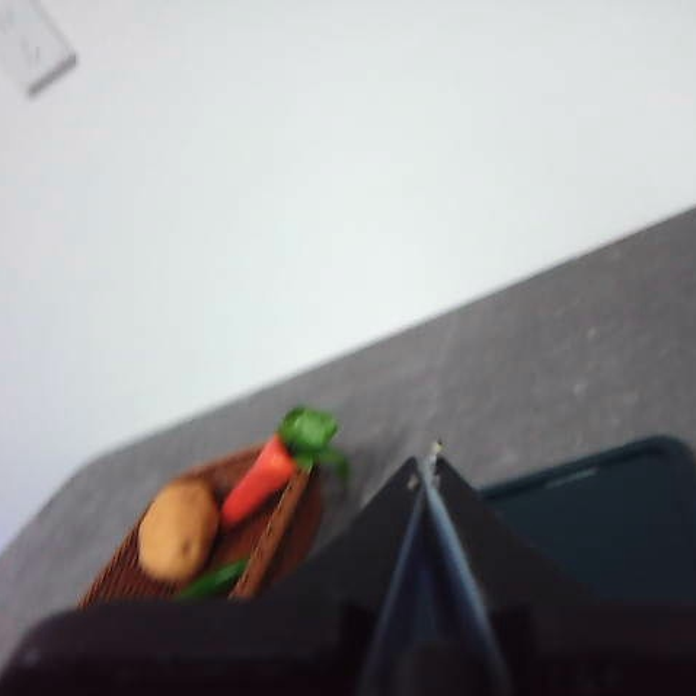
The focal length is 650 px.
Is the potato too wide to fit between gripper fingers that open to 3.3 cm? -> Yes.
The red-orange carrot stays where it is. Does the pepper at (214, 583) need to move up or down in the image to get there? -> up
